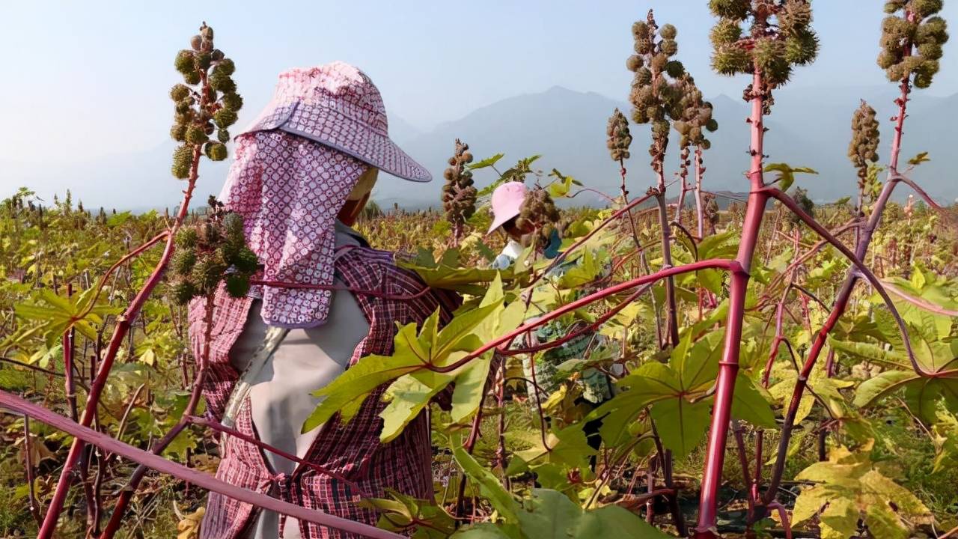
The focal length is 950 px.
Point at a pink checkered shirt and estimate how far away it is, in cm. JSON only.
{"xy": [334, 437], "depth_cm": 163.4}
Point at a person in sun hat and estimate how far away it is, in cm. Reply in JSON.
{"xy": [557, 327], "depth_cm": 305.7}
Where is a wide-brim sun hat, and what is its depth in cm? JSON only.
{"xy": [338, 117], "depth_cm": 164.3}
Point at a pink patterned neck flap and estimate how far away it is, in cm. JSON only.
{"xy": [290, 217], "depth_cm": 161.1}
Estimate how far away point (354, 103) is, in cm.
167.8
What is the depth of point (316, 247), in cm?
159.4
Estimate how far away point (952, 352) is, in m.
1.148
